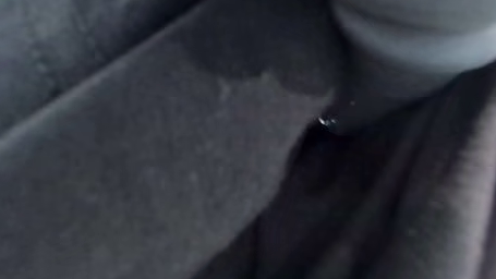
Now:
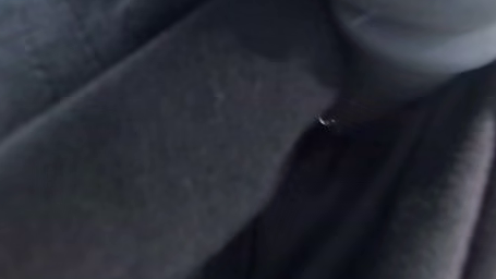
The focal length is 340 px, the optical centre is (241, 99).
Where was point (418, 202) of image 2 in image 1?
on the gripper
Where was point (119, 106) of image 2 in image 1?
moved
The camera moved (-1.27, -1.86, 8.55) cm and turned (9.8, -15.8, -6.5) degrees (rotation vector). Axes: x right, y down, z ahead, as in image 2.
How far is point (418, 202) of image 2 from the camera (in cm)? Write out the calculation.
Same point in image 1: it moves with the camera, so can't triangulate
Depth by eye: about 6.6 cm
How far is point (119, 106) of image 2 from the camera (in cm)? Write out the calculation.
Same point in image 1: it moved, so can't triangulate
Depth by eye: about 6.2 cm
